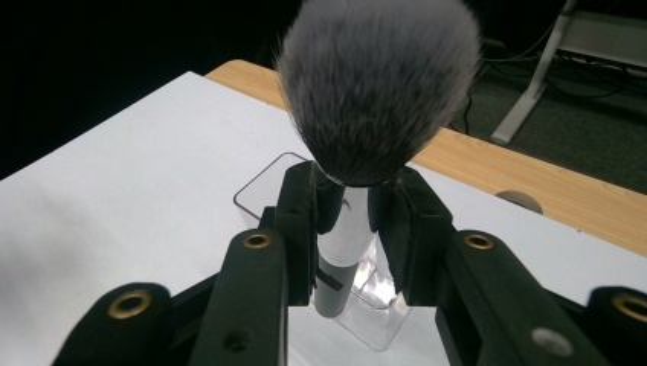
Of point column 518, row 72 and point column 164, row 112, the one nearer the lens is point column 164, row 112.
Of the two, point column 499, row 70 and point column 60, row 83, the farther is point column 499, row 70.
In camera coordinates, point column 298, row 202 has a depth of 8.1 centimeters.
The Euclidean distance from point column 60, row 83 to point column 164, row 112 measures 47.7 centimeters.
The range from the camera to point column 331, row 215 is 9.0 centimeters.
